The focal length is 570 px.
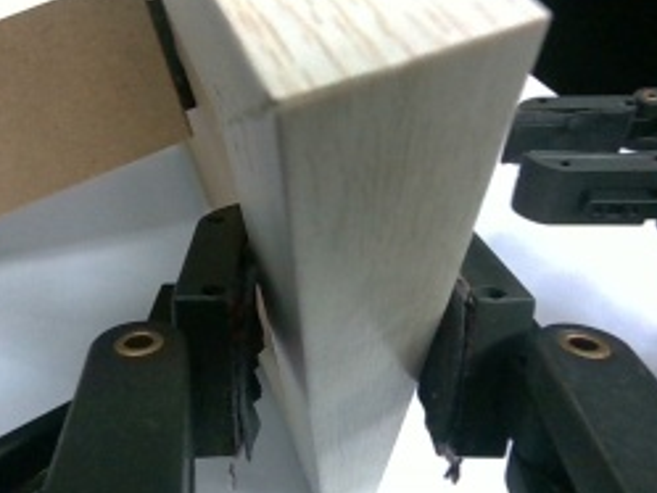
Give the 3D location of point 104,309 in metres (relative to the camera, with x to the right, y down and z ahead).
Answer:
(-0.091, 0.026, 0.225)

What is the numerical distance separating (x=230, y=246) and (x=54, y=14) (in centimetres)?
11.4

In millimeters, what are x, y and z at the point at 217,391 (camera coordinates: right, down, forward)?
(-15, 20, 78)

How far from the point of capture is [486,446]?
0.279 ft

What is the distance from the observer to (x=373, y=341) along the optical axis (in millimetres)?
79

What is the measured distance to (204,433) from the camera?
0.263 ft

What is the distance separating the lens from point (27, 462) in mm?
62

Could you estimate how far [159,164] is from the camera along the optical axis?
286mm

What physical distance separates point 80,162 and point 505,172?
287 millimetres

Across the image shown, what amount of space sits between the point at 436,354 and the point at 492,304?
1.5 cm

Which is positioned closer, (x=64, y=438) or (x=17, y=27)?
(x=64, y=438)

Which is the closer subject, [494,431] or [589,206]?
[494,431]

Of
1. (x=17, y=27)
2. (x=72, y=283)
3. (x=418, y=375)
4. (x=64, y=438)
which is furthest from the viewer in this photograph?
(x=72, y=283)

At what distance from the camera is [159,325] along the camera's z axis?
0.073 m

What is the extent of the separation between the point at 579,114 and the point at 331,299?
0.163 m

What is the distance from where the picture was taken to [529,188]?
18.2cm

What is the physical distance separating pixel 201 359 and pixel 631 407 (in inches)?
1.98

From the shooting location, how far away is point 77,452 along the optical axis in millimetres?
52

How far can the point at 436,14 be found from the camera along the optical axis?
0.046 meters

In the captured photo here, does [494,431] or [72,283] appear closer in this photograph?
[494,431]

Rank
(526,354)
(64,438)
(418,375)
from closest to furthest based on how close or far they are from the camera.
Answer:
(64,438) → (526,354) → (418,375)

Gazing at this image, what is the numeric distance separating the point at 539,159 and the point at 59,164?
0.153 metres

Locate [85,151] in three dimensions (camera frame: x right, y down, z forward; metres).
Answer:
(-0.082, -0.032, 0.185)
